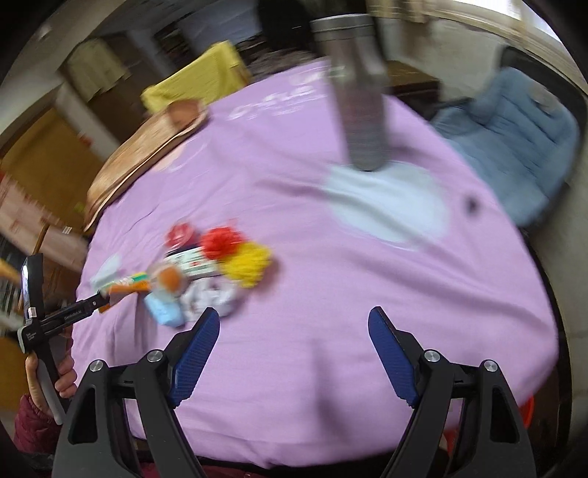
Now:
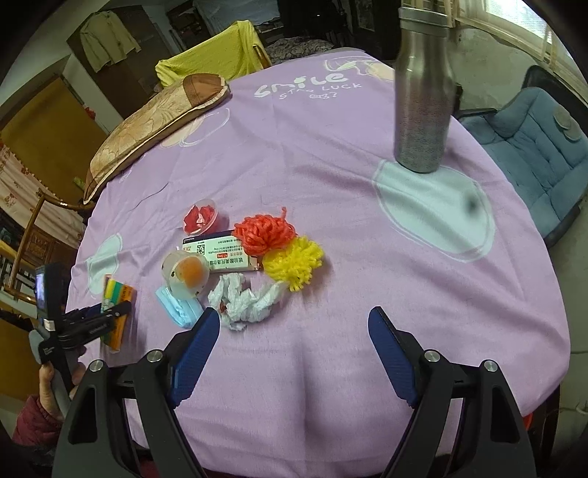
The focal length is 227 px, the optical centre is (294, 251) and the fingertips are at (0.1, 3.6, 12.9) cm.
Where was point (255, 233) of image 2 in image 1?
[212, 242]
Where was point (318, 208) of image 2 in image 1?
[274, 216]
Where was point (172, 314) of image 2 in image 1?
[156, 314]
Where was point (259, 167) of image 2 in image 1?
[229, 184]
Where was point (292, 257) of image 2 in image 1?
[239, 259]
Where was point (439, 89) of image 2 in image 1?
[367, 88]
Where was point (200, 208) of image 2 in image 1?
[179, 225]
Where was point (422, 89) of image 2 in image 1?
[353, 91]
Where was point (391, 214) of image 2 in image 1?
[336, 213]
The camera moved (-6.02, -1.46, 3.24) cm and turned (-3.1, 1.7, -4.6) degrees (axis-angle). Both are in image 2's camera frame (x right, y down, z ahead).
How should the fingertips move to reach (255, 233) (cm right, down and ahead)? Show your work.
Match in image 1: (212, 242)
Lens distortion: too large to triangulate
Depth: about 19.0 cm
Right of the camera = (x - centre x) * depth / focal length = (255 - 294) * 19.0 / 227 = -3.3 cm
Down from the camera = (y - centre y) * depth / focal length = (233 - 251) * 19.0 / 227 = -1.5 cm
Offset = (right, down, depth) - fingertips = (-3.3, -1.5, 19.0) - (0.1, 3.6, 12.9) = (-3.4, -5.1, 6.1) cm
Between the fingers? no
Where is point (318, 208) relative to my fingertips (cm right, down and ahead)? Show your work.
Match in image 1: (274, 216)
Lens distortion: small
Without the rotation = (274, 216) rotated by (3.1, -1.7, 4.6) degrees = (270, 201)
Shift in x = 270 - 318 = -48 px
Pixels from centre = 270 - 294 = -24 px
Depth = (focal length * move right - pixels from centre * move ahead) / shift = (227 * (-6.02) - (-24) * 3.24) / (-48) = (-1366.54 - (-77.76)) / (-48) = -1288.78 / (-48) = 26.8 cm
Right of the camera: about 2.9 cm
Down from the camera: about -5.3 cm
Offset = (right, down, depth) - fingertips = (2.9, -5.3, 26.8) - (0.1, 3.6, 12.9) = (2.8, -8.9, 13.9) cm
Between the fingers? no
